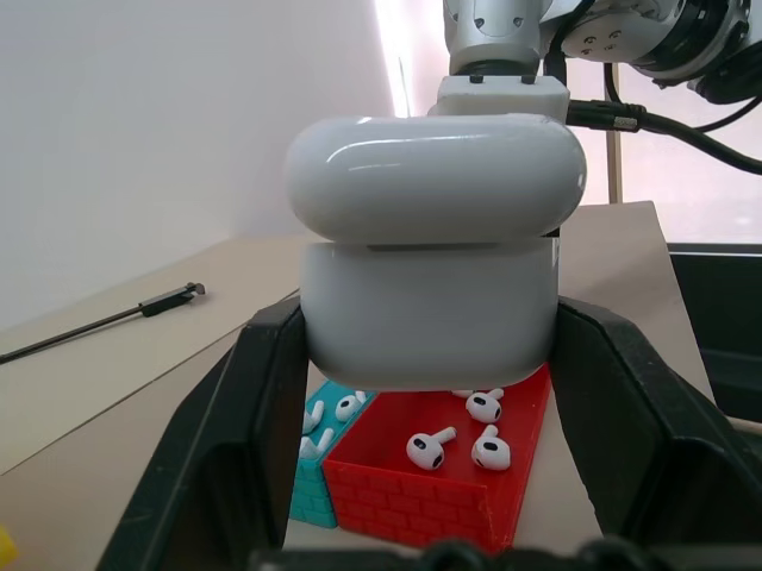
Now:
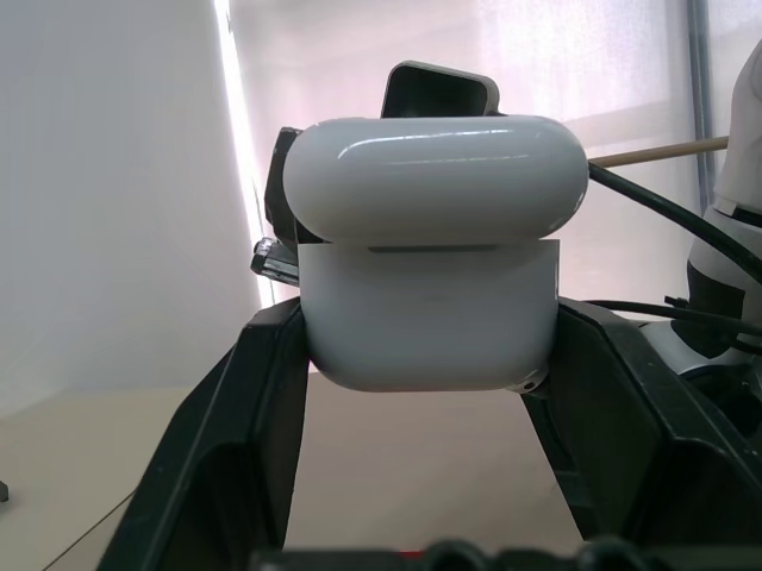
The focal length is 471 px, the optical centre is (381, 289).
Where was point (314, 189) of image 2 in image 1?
moved
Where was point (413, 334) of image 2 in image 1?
moved
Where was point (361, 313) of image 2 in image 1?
moved
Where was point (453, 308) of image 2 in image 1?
moved
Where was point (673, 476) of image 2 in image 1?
on the gripper
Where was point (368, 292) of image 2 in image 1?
moved
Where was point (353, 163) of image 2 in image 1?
moved
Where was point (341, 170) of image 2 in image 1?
moved
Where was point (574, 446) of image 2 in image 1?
on the gripper
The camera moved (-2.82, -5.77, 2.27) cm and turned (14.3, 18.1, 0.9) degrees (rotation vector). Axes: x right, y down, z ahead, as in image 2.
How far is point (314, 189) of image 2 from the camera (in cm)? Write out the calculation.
In image 1: it moved, so can't triangulate
Depth ≈ 7.0 cm
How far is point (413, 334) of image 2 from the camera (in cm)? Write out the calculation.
In image 1: it moved, so can't triangulate
Depth ≈ 8.6 cm
